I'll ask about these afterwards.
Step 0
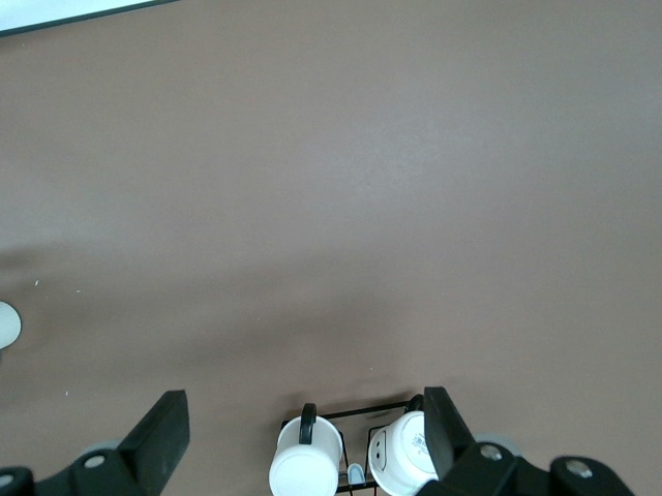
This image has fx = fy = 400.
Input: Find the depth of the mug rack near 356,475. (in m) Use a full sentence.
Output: The estimated depth of the mug rack near 356,475 from the camera is 0.512 m.
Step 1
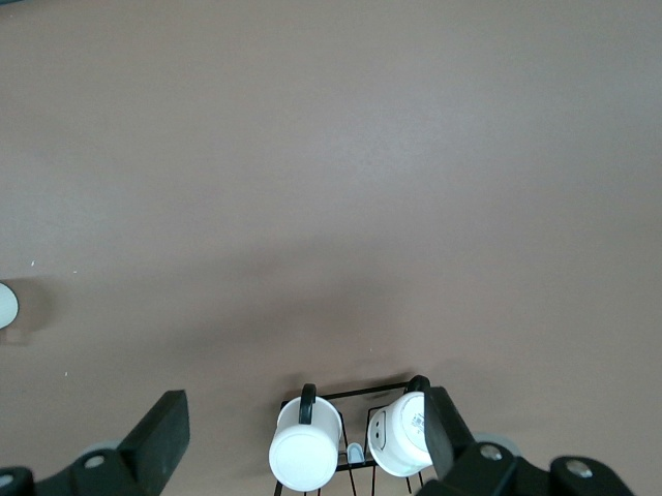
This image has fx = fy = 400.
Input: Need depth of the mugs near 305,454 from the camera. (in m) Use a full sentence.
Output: Looking through the camera, the mugs near 305,454 are about 0.504 m away.
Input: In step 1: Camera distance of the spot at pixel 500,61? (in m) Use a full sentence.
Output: The camera depth at the spot at pixel 500,61 is 0.562 m.
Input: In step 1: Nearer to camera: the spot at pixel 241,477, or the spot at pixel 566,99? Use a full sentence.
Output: Of the spot at pixel 241,477 and the spot at pixel 566,99, the shallower in depth is the spot at pixel 566,99.
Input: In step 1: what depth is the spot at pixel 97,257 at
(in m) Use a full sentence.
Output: The camera depth at the spot at pixel 97,257 is 0.617 m.
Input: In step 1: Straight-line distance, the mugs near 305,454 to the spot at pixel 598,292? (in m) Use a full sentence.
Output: The distance separating the mugs near 305,454 and the spot at pixel 598,292 is roughly 0.493 m.
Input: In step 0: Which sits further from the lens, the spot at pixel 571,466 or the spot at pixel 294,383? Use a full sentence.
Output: In terms of distance to the camera, between the spot at pixel 294,383 and the spot at pixel 571,466 the larger belongs to the spot at pixel 294,383.
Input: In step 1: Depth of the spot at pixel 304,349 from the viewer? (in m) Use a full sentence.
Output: In camera coordinates, the spot at pixel 304,349 has a depth of 0.633 m.
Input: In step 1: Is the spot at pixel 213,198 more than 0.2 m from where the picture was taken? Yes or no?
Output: yes
